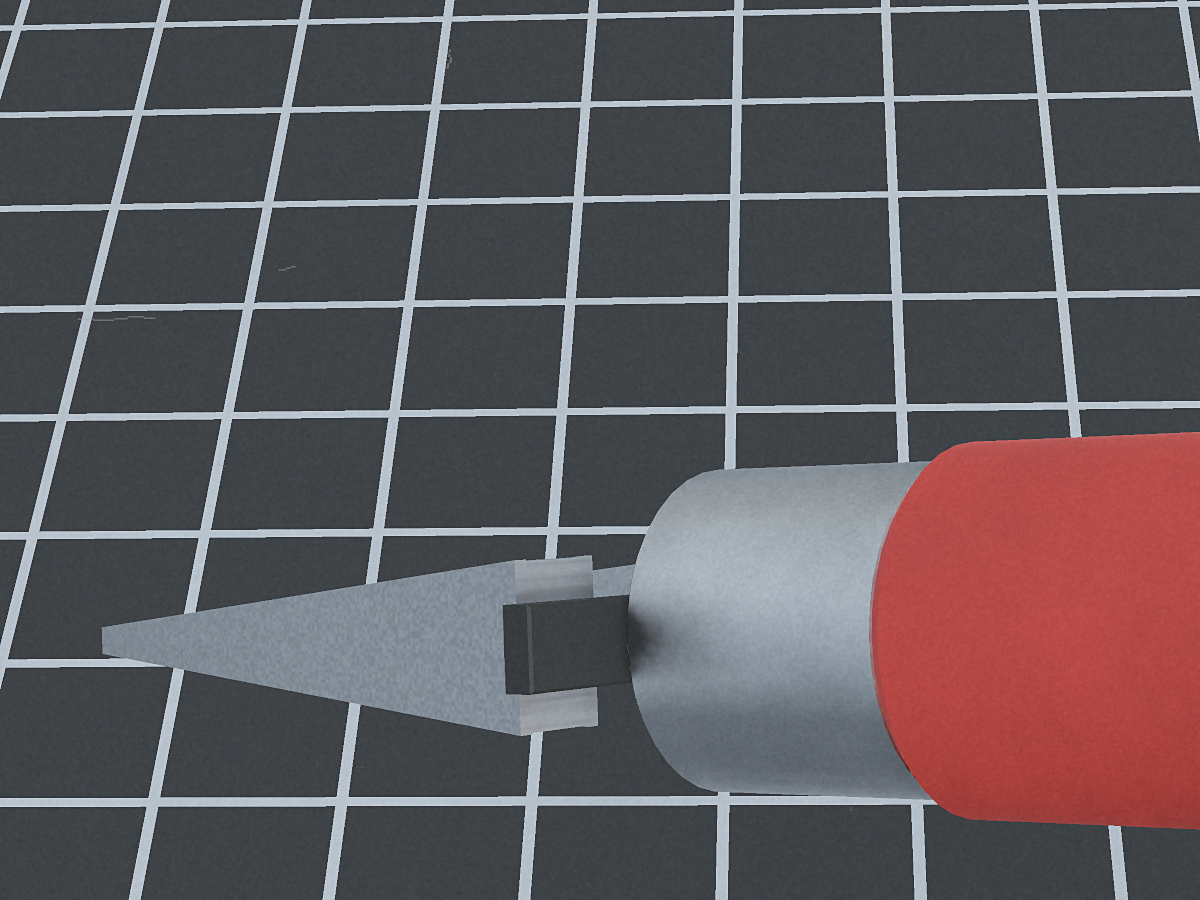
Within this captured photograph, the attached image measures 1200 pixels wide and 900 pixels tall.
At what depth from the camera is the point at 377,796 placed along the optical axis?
858 millimetres

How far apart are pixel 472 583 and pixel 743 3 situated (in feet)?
2.08

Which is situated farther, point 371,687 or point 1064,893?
point 1064,893

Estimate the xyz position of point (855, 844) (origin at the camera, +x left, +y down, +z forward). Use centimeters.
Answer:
(-6.9, 10.6, 83.6)

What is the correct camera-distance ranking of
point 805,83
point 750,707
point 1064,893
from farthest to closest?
point 805,83 > point 1064,893 > point 750,707

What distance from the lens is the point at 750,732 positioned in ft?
1.68

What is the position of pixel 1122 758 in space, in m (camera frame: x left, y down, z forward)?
(-0.079, 0.046, 0.468)

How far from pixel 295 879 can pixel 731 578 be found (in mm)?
356

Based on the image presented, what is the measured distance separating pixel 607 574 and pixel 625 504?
340 mm

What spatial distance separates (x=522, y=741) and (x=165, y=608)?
12.0 cm

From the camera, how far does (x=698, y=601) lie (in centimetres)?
51.4

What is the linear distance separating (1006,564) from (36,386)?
0.57 meters

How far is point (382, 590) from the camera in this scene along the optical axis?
21.02 inches

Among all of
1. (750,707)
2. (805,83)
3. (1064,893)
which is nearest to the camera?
(750,707)

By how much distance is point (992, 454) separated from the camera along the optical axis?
0.50 meters

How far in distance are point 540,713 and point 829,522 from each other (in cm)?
5.7

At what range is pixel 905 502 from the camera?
49.5cm

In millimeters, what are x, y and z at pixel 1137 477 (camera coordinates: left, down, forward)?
(-82, 4, 473)

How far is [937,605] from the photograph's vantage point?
482mm

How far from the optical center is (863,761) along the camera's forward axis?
1.653 feet

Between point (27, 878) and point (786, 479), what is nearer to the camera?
point (786, 479)

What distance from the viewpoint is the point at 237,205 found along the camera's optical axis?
1052 mm

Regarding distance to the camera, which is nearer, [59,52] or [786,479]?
[786,479]
